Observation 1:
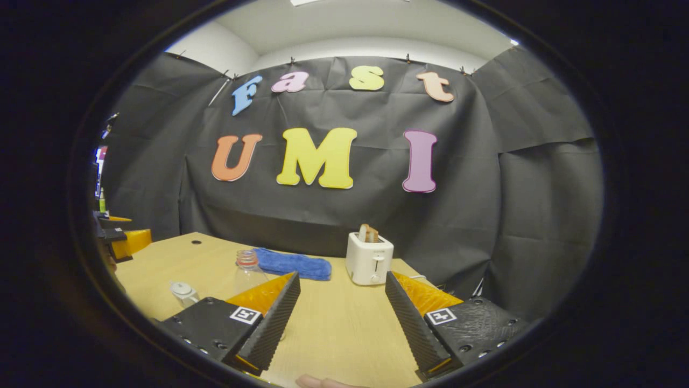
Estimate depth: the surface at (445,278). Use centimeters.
61.7 centimeters from the camera.
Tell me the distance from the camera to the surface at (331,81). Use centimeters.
Depth: 78.5 centimeters.
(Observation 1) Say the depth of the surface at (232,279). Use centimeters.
The camera is 39.4 centimeters from the surface at (232,279).
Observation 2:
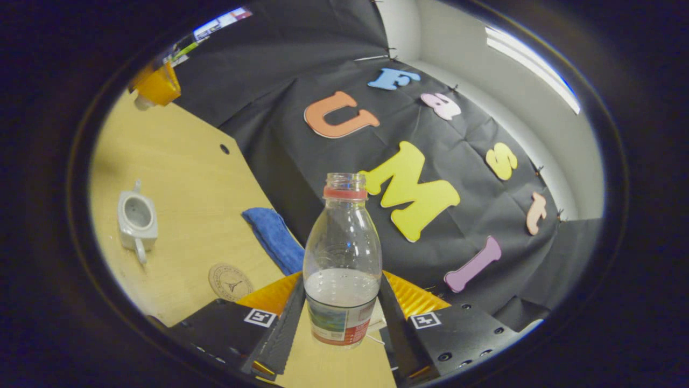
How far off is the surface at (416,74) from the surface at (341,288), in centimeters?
Just about 145.6 centimeters.
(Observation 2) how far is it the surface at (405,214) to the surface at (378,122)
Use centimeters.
I get 50.3 centimeters.
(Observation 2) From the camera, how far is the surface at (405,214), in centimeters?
The surface at (405,214) sits about 61.2 centimeters away.
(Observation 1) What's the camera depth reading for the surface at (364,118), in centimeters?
73.9 centimeters.
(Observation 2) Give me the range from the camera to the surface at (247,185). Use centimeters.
Roughly 58.7 centimeters from the viewpoint.
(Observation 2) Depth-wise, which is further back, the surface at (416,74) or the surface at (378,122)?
The surface at (416,74) is the farther one.
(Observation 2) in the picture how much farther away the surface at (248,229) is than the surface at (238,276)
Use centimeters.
15.9 centimeters.
